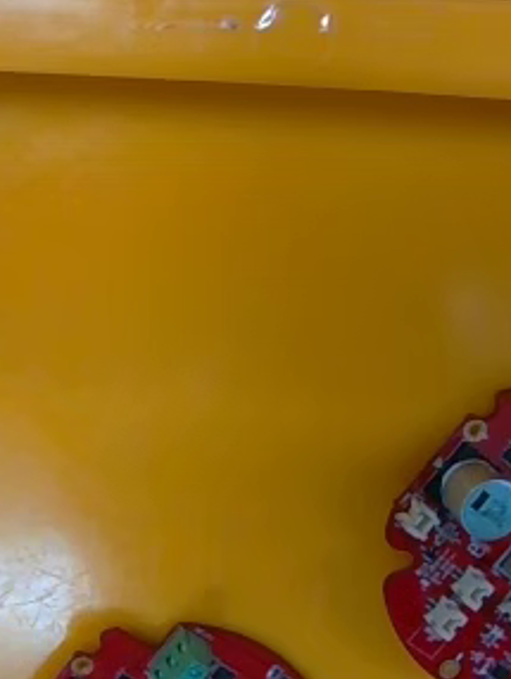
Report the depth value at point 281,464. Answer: 248 millimetres
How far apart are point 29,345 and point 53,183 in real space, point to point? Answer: 41 millimetres
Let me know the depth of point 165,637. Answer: 266 millimetres
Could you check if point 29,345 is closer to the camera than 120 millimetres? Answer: No
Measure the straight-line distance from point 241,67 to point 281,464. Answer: 126 millimetres
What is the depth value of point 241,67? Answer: 147 millimetres
